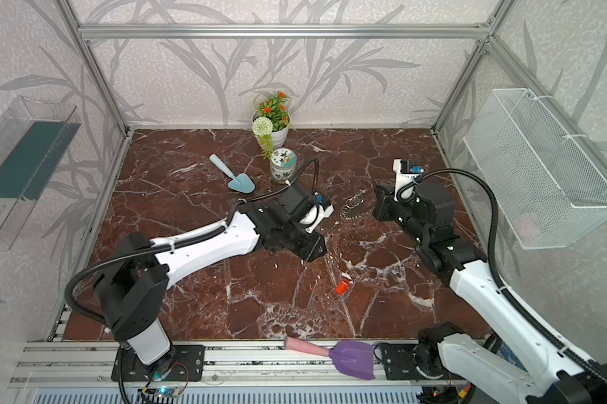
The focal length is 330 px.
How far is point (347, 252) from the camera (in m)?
0.925
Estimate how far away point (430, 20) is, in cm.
97.6
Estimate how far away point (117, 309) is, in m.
0.446
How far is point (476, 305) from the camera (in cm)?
52.3
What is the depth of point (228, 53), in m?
1.052
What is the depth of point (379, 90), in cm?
117.6
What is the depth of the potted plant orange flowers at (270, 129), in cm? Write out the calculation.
Edges: (270, 99), (270, 159)
True size: about 20.0 cm
Apparent size = 159 - 99 = 60 px
Distance = focal length * true size / apparent size = 330 * 20.0 / 60 = 110.0 cm
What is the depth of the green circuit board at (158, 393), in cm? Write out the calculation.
Edges: (136, 393), (179, 393)
True size: about 9.0 cm
Apparent size = 179 - 136 = 43 px
Distance = focal length * true size / apparent size = 330 * 9.0 / 43 = 69.1 cm
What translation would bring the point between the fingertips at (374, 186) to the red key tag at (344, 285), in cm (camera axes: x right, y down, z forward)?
-6.3, 26.4, 5.2
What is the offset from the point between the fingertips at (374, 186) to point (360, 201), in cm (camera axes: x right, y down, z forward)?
-3.2, 4.0, 1.7
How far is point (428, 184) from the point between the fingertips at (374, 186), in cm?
18.7
